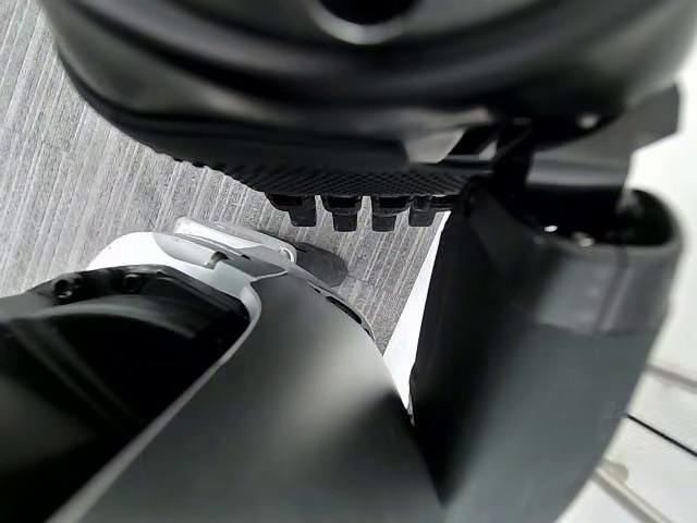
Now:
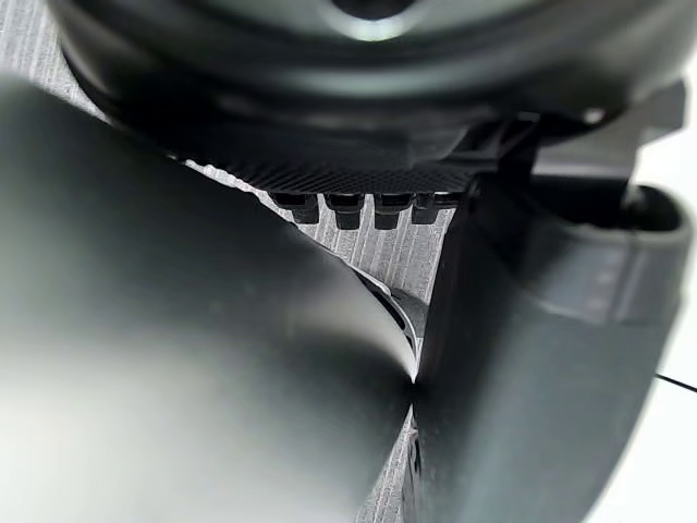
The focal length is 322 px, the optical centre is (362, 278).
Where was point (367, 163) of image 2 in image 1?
on the gripper
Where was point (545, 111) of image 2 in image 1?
on the gripper
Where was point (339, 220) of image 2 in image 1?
on the gripper
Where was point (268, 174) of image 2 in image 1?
on the gripper
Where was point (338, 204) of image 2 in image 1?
on the gripper
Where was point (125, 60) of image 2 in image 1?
on the gripper
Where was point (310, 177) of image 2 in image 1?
on the gripper
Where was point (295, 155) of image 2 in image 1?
on the gripper
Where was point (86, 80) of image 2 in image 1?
on the gripper
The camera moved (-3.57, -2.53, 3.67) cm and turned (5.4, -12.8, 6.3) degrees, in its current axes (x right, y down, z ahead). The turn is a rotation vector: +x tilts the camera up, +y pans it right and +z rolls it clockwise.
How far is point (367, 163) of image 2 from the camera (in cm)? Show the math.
Same point in image 1: it moves with the camera, so can't triangulate
Depth by eye ≈ 6.5 cm
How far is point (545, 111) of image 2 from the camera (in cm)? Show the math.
Same point in image 1: it moves with the camera, so can't triangulate
Depth by eye ≈ 4.6 cm
